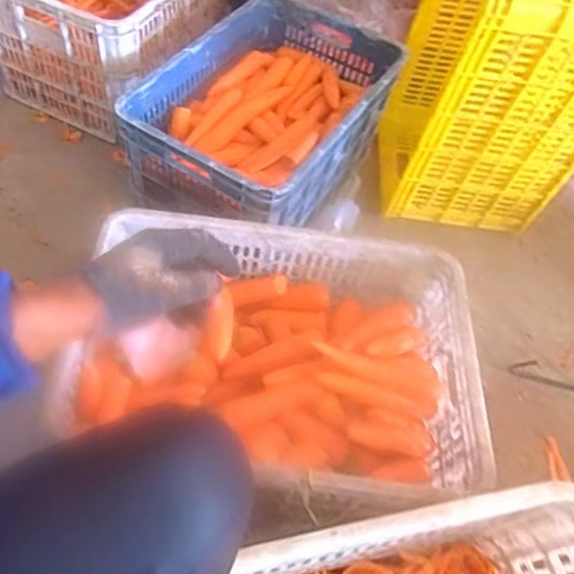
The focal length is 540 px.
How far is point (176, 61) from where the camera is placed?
102.3 centimetres

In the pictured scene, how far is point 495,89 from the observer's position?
95.5 cm

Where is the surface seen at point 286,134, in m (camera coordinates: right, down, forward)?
(-0.004, -0.295, 1.045)

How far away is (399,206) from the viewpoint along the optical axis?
1196mm

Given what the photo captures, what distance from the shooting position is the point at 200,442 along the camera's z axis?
382 millimetres

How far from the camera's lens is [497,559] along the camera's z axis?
2.642ft

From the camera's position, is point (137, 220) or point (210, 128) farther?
point (210, 128)

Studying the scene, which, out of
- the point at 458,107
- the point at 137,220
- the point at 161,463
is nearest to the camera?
the point at 161,463

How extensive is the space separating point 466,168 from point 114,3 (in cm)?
95.1

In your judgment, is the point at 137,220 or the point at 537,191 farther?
the point at 537,191

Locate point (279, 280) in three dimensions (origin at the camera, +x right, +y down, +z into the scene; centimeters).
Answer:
(-1.6, -1.2, 88.8)

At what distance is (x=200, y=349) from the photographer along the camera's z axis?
2.518 ft

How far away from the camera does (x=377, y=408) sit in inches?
30.34

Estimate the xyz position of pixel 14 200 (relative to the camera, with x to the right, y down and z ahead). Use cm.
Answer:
(-59.2, -18.9, 111.6)

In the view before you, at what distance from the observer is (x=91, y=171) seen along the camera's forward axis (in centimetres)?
116.3

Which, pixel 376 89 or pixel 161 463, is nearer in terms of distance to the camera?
pixel 161 463

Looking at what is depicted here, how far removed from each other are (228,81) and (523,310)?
77.1 centimetres

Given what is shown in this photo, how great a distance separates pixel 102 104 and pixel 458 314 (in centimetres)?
88.1

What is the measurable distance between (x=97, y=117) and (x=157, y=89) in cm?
29.4

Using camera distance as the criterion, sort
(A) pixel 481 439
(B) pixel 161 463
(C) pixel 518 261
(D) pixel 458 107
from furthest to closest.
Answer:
(C) pixel 518 261, (D) pixel 458 107, (A) pixel 481 439, (B) pixel 161 463

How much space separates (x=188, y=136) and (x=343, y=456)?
66.0cm

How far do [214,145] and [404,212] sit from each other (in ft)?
1.445

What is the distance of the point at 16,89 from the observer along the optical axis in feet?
4.048
